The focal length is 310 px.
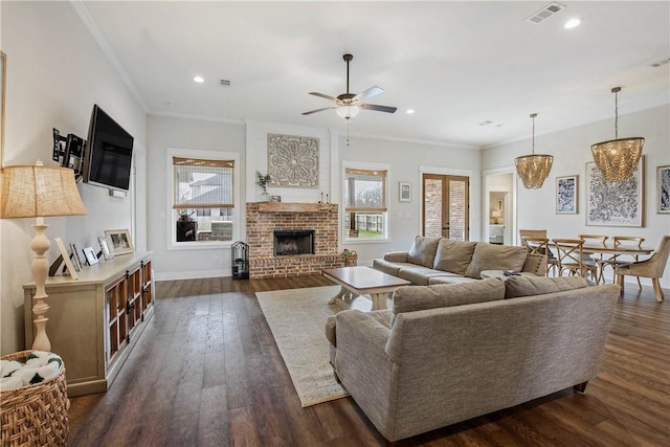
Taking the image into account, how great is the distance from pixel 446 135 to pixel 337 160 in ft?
8.86

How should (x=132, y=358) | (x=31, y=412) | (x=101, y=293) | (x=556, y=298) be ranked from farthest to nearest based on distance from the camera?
(x=132, y=358), (x=101, y=293), (x=556, y=298), (x=31, y=412)

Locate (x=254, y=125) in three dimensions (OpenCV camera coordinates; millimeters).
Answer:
(-1578, -1939, 6082)

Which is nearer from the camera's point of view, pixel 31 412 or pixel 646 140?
pixel 31 412

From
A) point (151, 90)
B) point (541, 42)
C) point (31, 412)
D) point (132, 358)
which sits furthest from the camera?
point (151, 90)

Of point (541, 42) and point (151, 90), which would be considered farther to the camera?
point (151, 90)

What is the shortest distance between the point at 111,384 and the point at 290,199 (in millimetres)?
4533

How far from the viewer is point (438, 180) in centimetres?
804

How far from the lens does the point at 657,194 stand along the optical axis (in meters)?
4.95

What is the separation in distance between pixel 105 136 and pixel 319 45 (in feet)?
7.57

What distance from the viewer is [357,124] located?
21.0ft

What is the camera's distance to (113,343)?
241cm

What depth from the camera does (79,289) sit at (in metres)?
2.07

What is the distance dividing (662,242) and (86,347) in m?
6.51

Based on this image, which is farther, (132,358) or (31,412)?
(132,358)

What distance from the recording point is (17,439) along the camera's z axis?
1302 millimetres

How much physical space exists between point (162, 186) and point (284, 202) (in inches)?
86.7

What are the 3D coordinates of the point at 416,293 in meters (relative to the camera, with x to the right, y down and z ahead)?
(0.42, 0.36, 1.59)

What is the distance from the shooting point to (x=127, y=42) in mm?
3318

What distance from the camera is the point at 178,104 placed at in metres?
5.16

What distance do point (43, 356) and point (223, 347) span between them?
1.38 meters

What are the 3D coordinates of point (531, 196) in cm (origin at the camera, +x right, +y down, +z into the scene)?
(451, -63, 709)

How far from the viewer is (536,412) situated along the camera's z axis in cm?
191
